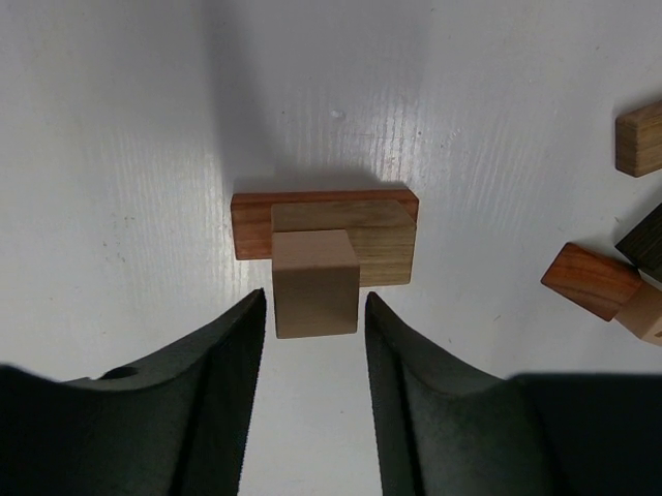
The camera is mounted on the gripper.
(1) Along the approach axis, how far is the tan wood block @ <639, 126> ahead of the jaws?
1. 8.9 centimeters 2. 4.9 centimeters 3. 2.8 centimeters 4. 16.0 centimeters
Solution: 1.
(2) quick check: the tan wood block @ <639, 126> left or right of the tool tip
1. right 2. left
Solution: 1.
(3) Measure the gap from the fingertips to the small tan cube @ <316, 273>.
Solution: 1.8 centimeters
